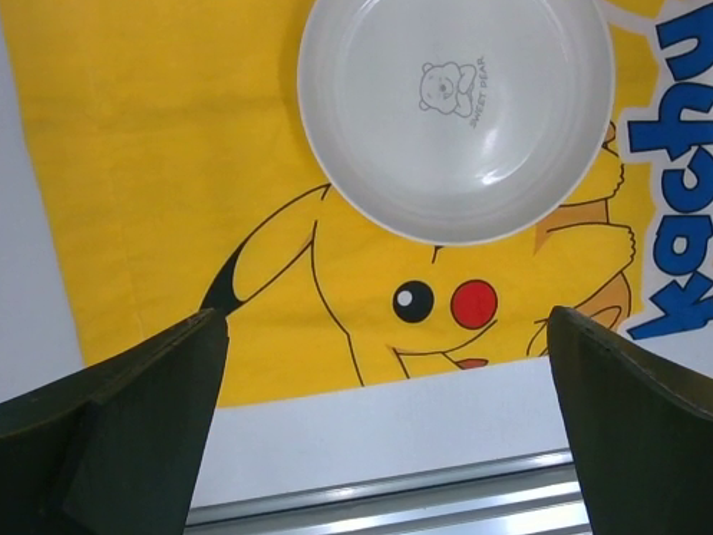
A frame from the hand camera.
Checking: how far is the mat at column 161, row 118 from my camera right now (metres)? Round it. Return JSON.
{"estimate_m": 0.35}
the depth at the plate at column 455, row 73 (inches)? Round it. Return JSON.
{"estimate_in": 14}
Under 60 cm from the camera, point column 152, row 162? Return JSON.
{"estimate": true}
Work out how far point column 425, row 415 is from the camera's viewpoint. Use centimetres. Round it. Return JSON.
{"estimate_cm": 41}
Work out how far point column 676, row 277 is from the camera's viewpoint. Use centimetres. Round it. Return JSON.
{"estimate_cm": 40}
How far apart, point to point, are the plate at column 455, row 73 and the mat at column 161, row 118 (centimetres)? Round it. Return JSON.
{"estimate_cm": 19}
